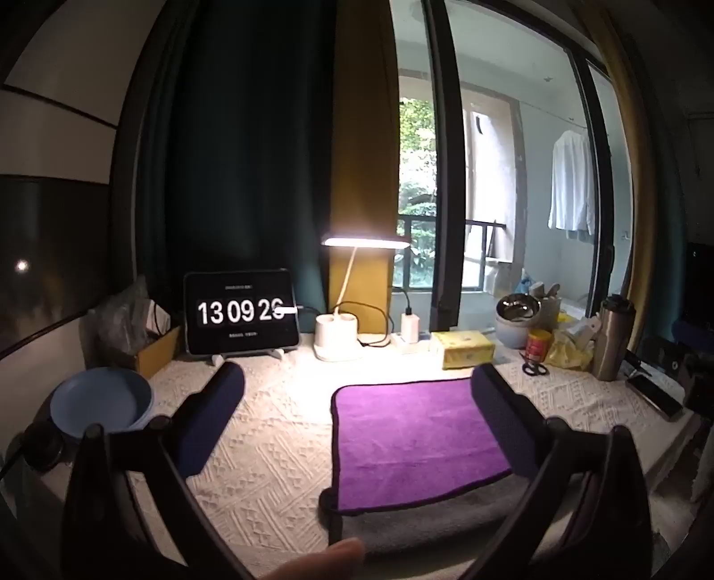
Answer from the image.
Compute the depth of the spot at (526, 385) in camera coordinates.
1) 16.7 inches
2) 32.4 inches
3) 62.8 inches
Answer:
1
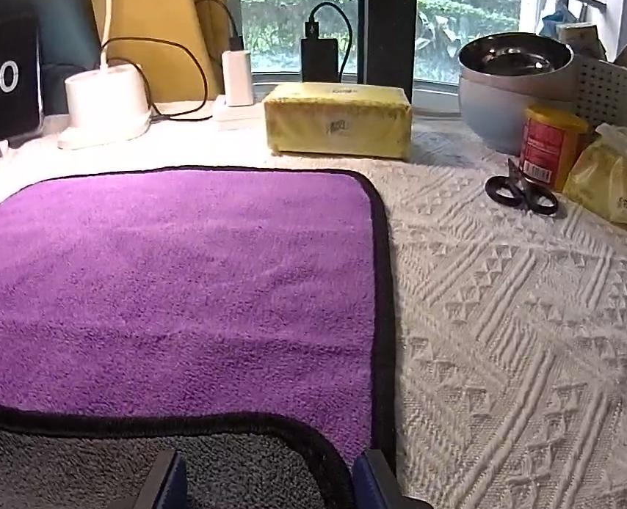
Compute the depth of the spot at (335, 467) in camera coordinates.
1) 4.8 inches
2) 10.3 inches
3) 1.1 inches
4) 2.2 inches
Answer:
1
